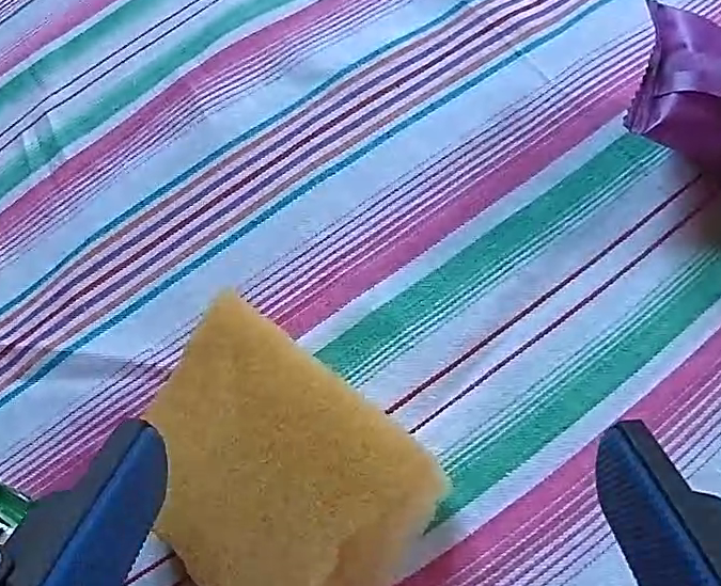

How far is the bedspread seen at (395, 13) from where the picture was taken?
22 centimeters, roughly.
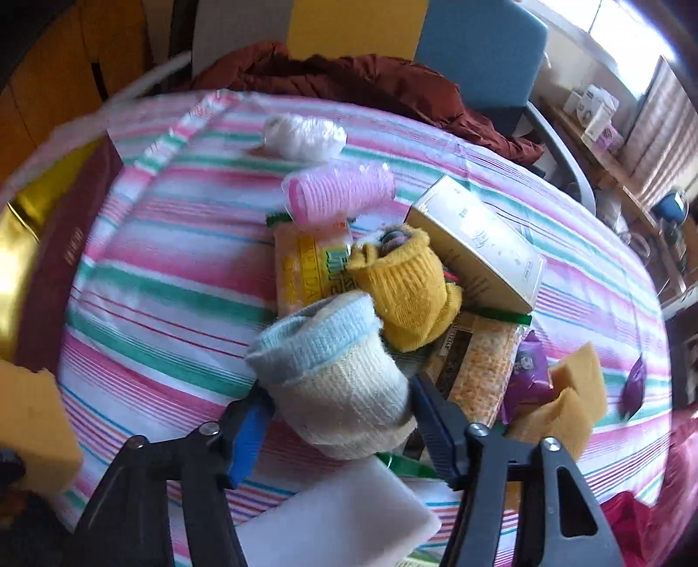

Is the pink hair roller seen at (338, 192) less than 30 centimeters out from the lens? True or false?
True.
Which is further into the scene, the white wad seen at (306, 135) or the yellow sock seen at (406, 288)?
I'd go with the white wad.
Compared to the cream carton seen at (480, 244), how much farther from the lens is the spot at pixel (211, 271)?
It's 2 centimeters deeper.
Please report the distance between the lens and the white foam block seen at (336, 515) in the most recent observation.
Roughly 9 centimeters from the viewpoint.
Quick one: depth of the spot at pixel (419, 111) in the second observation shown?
Approximately 33 centimeters.
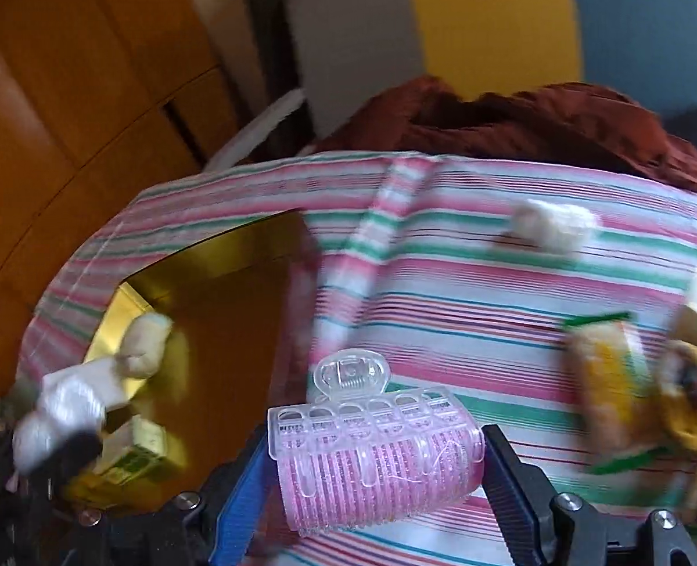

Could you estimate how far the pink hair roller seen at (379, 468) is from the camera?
Maybe 9 centimeters.
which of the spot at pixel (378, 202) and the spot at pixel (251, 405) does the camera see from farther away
Probably the spot at pixel (378, 202).
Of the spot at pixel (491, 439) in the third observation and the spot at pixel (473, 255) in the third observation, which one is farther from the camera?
The spot at pixel (473, 255) in the third observation is further.
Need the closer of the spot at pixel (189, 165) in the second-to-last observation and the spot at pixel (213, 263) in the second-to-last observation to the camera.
The spot at pixel (213, 263) in the second-to-last observation is in front.
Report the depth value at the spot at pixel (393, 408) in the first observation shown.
About 17 centimeters from the camera.
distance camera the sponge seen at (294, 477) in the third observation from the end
Its depth is about 13 centimeters.
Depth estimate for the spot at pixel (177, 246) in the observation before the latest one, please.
It's roughly 17 centimeters from the lens.
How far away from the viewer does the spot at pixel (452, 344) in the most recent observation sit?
It's roughly 24 centimeters from the lens.
